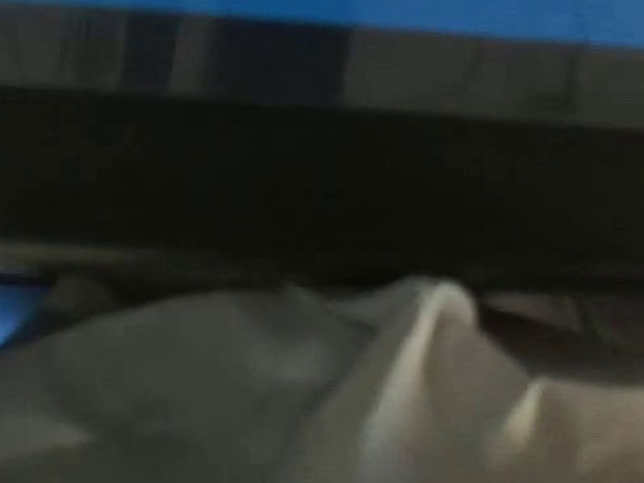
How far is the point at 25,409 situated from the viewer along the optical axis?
0.097 metres

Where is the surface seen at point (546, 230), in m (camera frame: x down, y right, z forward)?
(-0.001, 0.021, 0.095)

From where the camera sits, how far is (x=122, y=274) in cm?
8.8

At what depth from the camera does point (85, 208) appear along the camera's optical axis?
8.4 centimetres

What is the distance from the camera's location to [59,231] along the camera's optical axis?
84 mm

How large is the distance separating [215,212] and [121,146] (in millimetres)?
10

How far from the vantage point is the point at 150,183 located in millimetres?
86

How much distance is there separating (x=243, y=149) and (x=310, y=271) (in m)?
0.013

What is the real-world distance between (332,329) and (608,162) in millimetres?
31

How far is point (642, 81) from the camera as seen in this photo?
0.097m

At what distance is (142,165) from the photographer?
0.280 feet

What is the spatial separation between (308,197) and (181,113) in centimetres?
1.4

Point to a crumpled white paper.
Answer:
[294, 470]

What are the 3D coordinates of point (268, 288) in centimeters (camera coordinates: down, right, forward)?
(0.4, -0.5, 9.3)

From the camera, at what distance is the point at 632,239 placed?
0.318 ft
